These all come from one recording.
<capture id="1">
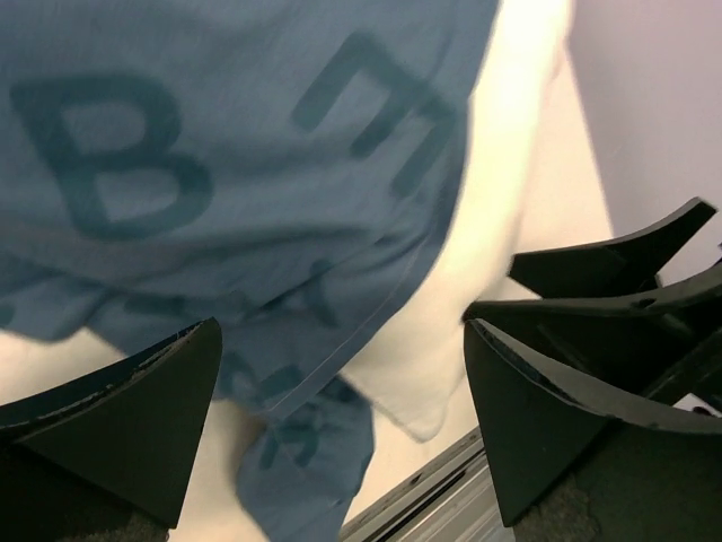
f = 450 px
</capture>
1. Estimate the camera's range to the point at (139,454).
roughly 95 mm
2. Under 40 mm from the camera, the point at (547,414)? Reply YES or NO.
NO
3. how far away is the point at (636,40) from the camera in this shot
roughly 591 mm
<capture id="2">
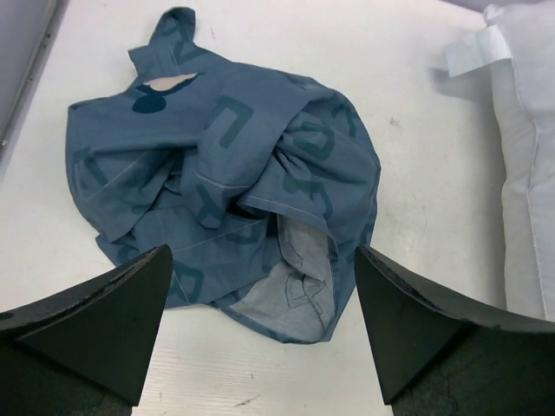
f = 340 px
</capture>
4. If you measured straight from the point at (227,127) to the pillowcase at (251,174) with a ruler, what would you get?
roughly 42 mm
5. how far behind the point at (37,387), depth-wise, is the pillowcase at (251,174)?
roughly 215 mm
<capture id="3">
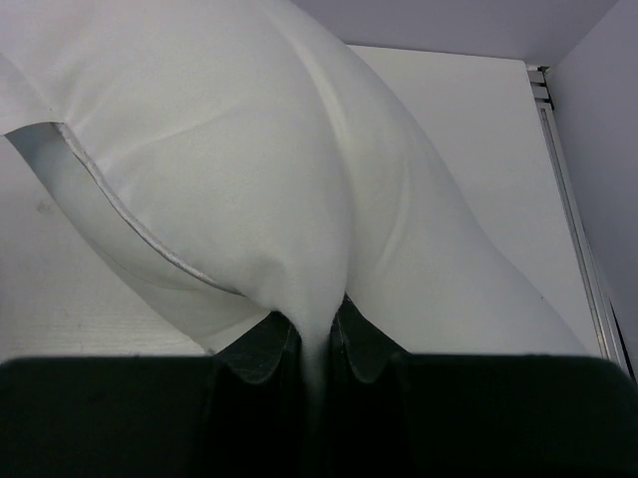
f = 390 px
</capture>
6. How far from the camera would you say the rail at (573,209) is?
roughly 508 mm
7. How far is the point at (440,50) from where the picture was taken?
roughly 551 mm
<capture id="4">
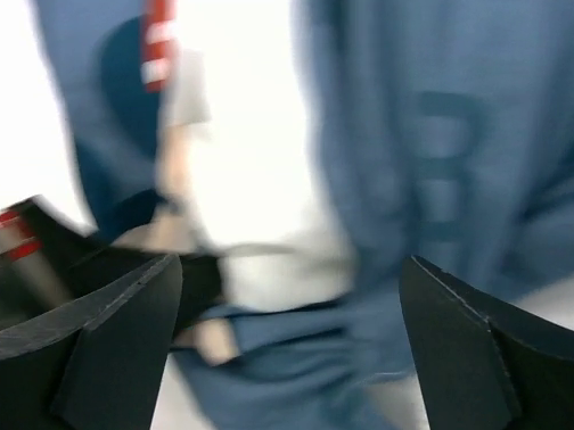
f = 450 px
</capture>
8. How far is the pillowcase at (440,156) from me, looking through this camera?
roughly 170 mm
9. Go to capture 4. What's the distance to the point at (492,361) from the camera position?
roughly 79 mm
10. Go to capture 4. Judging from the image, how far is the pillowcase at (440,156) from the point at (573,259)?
roughly 84 mm
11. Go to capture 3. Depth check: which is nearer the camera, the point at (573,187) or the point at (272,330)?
the point at (272,330)
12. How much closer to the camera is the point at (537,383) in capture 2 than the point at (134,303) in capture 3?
336 mm
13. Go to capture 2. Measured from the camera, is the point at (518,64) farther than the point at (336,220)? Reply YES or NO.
YES
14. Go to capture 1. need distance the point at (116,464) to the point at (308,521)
roughly 243 mm
